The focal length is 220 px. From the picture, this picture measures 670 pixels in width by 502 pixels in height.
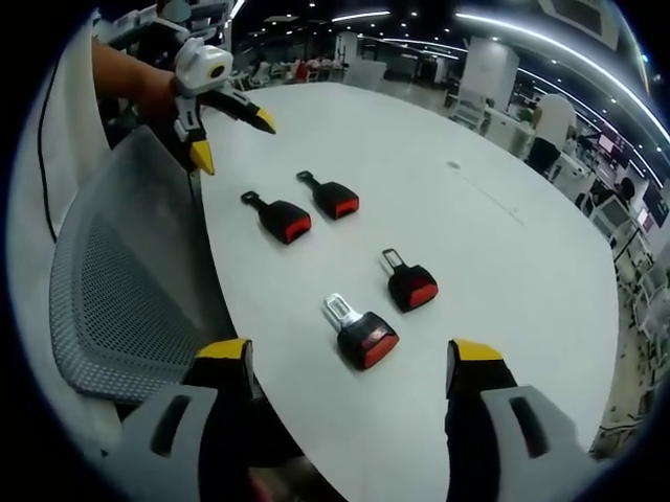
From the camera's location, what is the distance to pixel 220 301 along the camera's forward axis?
24.6cm

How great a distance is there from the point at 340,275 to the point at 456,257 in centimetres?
19.3

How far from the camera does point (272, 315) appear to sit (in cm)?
24.0

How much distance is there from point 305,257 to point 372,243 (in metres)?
0.102

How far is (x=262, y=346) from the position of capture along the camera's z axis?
214mm

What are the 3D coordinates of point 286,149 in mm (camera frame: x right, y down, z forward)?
(-141, -265, 518)

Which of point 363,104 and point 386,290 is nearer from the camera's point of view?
point 386,290

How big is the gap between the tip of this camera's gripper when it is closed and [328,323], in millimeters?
117

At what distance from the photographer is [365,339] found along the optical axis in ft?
0.673

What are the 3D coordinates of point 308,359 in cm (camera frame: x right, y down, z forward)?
(-3.4, 11.2, 21.1)

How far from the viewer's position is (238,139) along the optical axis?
56.6 centimetres

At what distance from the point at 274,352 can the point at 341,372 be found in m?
0.073

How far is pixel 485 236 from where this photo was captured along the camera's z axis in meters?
0.372

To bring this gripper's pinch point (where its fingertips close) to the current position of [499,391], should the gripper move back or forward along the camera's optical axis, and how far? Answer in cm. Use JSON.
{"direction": "back", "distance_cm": 7.4}

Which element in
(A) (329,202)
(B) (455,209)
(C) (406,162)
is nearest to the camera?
(A) (329,202)

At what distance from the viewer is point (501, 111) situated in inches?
76.45

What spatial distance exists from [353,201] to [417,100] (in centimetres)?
419.0

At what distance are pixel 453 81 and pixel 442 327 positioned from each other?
427.4 cm

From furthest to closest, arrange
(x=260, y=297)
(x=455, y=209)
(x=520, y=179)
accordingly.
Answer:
(x=520, y=179) → (x=455, y=209) → (x=260, y=297)

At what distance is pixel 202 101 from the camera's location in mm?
231

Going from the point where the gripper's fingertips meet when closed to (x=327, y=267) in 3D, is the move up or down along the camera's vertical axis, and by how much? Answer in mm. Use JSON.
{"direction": "up", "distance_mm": 41}

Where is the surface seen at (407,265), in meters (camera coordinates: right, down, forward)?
(0.095, 0.019, 0.307)

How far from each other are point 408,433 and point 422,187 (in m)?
0.453

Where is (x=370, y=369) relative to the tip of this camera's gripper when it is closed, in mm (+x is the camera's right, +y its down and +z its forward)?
(26, 62, 83)

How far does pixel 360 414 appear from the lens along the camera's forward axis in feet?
0.575

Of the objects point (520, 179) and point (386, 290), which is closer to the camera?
point (386, 290)

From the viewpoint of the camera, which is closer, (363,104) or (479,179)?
(479,179)
